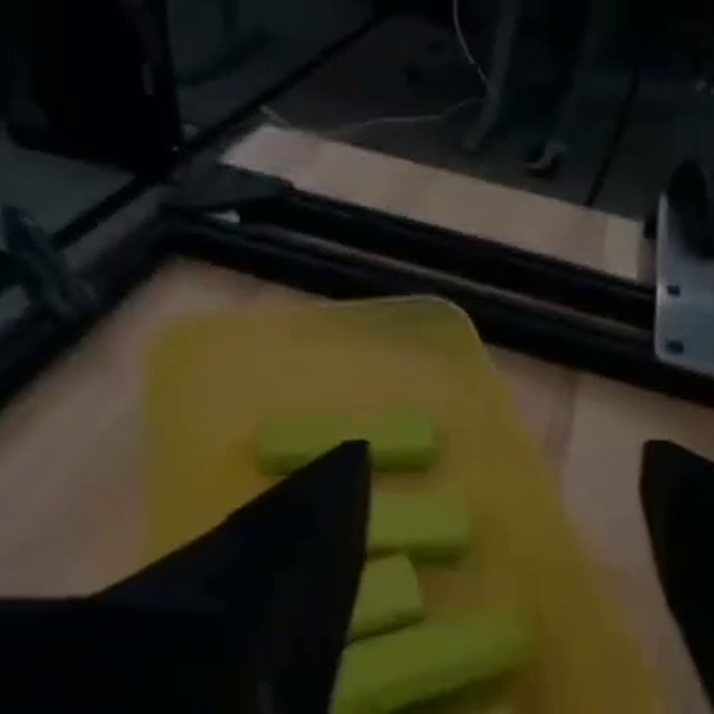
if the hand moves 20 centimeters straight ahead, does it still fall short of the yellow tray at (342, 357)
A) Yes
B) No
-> B
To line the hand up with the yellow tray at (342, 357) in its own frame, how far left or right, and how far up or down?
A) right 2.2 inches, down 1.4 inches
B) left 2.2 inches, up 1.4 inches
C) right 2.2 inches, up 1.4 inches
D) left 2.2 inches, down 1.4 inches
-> D
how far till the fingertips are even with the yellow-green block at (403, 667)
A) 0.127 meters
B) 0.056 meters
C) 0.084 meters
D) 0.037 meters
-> B
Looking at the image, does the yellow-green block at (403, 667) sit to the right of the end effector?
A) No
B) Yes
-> A
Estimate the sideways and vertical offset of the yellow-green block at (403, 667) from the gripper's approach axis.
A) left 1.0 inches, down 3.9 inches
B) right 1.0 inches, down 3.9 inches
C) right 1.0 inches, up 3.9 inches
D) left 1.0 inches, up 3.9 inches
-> A
